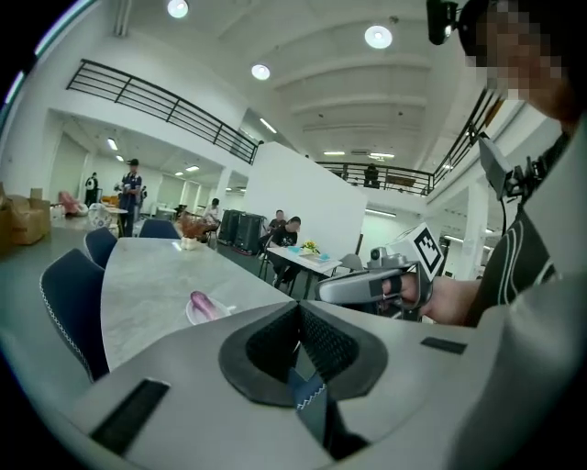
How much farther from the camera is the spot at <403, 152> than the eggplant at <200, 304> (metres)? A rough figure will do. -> 4.7 meters
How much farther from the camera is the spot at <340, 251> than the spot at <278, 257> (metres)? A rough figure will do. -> 1.0 meters
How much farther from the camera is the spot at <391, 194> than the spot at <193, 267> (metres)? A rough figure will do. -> 3.4 meters
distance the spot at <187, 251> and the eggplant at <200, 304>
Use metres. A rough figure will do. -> 0.6 meters
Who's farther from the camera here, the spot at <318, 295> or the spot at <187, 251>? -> The spot at <187, 251>
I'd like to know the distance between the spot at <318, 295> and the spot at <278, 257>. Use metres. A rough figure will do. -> 1.9 meters
